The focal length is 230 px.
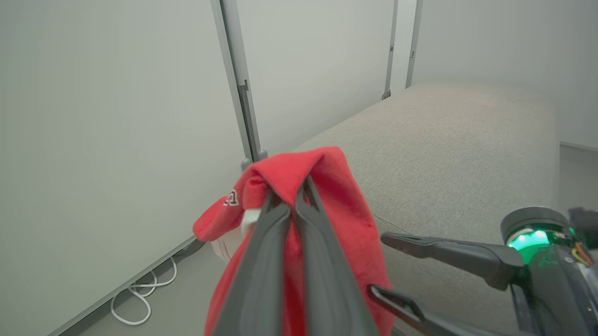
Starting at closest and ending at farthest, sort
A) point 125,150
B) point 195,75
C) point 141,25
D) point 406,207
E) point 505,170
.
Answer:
point 406,207 → point 505,170 → point 141,25 → point 125,150 → point 195,75

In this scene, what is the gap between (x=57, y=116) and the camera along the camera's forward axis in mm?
420

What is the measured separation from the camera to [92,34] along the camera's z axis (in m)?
0.424

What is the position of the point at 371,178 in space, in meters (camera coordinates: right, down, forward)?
(0.142, 0.035, 0.450)

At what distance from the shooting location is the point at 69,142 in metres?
0.445

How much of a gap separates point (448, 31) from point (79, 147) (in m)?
1.541

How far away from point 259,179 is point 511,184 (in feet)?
1.643

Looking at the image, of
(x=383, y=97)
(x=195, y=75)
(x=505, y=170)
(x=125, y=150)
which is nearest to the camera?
(x=505, y=170)

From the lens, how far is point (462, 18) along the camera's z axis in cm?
106.3

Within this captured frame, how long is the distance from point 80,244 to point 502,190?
2.905 ft

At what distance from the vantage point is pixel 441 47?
3.923 ft

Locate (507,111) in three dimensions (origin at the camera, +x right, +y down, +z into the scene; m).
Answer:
(0.627, -0.151, 0.663)

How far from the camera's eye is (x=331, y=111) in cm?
111.8

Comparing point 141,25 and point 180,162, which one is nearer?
point 141,25

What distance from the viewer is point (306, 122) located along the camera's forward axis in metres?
1.003

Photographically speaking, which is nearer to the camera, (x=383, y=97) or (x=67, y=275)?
(x=67, y=275)

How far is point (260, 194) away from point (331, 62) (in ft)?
3.357

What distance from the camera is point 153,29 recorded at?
499 millimetres

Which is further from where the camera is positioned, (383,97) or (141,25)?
(383,97)

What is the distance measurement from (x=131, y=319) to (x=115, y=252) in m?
0.199

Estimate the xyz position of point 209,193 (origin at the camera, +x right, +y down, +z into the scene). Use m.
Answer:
(-0.292, 0.105, 0.736)

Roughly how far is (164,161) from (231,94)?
276 millimetres

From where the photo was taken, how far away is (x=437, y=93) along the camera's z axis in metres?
0.841
